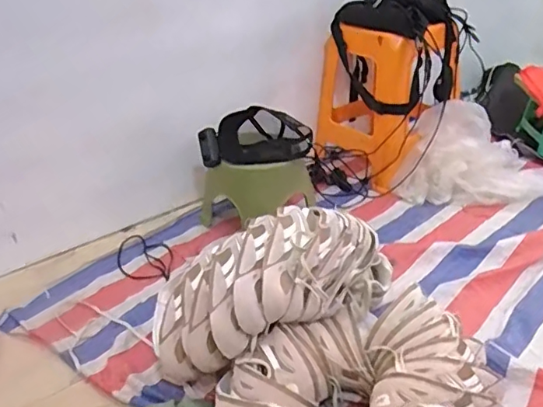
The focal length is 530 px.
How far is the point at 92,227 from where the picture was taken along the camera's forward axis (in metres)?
1.889

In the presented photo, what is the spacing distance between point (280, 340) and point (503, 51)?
1928 millimetres

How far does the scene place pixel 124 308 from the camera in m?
1.350

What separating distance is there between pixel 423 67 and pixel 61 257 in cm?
122.7

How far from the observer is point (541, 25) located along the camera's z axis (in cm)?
222.5

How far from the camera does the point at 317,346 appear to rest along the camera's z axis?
94.4 cm

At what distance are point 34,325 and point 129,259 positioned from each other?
1.002 ft

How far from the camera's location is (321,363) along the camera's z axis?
3.048ft

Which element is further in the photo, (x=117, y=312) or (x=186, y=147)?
(x=186, y=147)

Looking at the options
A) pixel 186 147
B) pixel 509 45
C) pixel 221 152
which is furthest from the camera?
pixel 509 45

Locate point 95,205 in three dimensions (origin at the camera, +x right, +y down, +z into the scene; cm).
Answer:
(-62.1, 0.7, 187.3)

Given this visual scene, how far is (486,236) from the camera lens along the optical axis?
1.500m

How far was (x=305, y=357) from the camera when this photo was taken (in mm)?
904

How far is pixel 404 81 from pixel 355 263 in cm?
76.0

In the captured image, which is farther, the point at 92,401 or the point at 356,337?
the point at 92,401

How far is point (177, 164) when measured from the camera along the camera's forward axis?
80.22 inches

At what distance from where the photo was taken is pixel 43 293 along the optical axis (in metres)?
1.447

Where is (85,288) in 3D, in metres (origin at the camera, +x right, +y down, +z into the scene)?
(-0.502, 0.231, 1.438)

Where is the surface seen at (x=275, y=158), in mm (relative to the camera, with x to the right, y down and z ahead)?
(10, -127, 1483)

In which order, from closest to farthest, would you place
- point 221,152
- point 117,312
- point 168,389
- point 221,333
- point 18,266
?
1. point 221,333
2. point 168,389
3. point 117,312
4. point 221,152
5. point 18,266

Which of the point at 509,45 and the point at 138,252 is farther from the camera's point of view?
the point at 509,45

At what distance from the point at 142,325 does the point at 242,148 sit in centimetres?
55.5

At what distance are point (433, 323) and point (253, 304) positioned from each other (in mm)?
313
